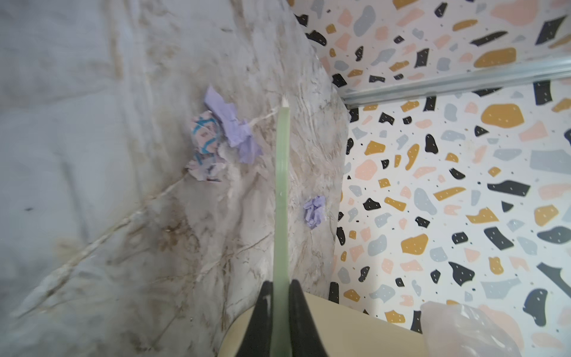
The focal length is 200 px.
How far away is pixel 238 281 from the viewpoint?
0.25 meters

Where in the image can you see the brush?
(282,185)

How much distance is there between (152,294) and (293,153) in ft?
0.84

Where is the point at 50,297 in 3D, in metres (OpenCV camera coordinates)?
(-0.141, 0.069, 0.122)

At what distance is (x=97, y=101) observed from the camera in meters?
0.14

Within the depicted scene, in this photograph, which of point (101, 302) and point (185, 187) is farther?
point (185, 187)

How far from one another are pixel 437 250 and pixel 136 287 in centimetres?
56.1

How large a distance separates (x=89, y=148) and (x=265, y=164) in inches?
7.26

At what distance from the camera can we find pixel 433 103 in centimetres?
51.3

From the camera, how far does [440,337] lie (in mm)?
183

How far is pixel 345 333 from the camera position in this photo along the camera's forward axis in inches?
8.76

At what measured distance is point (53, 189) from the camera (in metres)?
0.12

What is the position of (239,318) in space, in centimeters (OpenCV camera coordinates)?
(-5.3, 16.8, 25.5)

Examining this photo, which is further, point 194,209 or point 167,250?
point 194,209

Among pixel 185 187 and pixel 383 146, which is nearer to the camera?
pixel 185 187

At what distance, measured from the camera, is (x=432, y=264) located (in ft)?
1.49

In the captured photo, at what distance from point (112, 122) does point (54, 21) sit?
5.7 cm

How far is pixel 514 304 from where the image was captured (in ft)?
1.25
